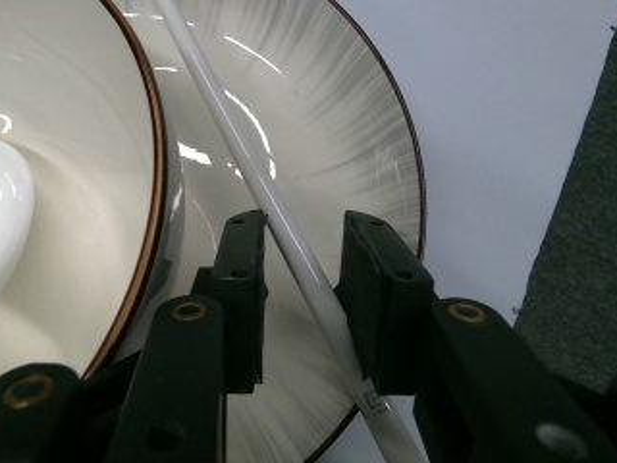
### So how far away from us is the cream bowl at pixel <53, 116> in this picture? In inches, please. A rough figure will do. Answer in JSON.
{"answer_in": 7}

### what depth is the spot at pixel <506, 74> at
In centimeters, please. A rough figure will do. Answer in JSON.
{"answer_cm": 22}

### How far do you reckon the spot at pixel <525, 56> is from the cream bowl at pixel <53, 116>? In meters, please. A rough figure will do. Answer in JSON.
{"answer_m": 0.23}

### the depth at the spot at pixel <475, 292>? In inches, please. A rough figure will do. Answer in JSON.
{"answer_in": 7}

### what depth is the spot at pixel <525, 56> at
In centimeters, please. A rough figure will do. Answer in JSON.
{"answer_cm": 22}

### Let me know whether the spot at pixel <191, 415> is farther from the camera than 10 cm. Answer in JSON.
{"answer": false}

